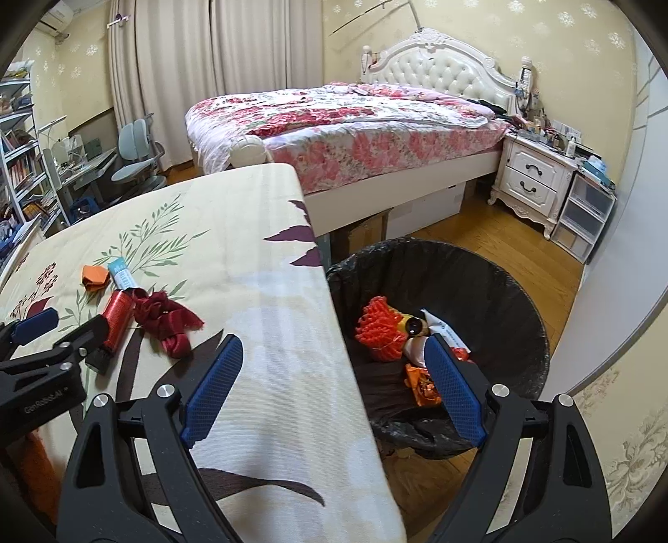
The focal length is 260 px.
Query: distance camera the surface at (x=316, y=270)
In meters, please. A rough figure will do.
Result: 0.22
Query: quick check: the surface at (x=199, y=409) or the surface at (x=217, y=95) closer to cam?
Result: surface at (x=199, y=409)
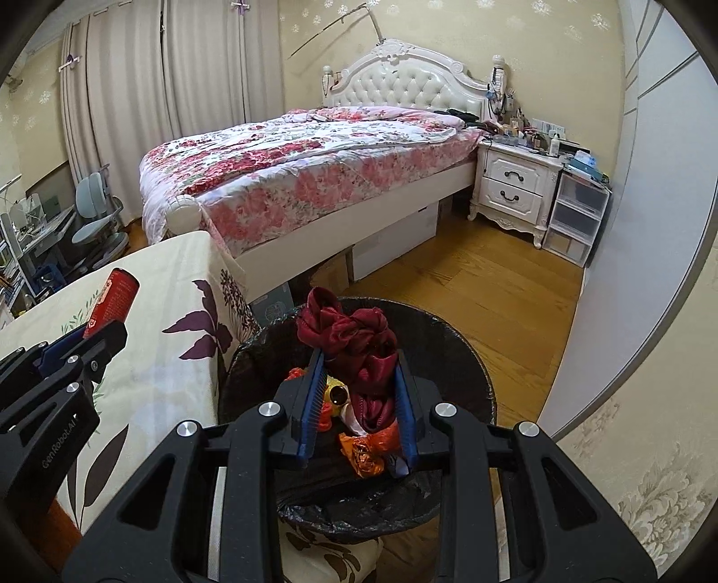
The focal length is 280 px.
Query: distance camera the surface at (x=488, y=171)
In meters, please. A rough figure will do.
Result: 1.47
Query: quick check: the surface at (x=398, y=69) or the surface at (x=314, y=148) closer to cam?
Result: surface at (x=314, y=148)
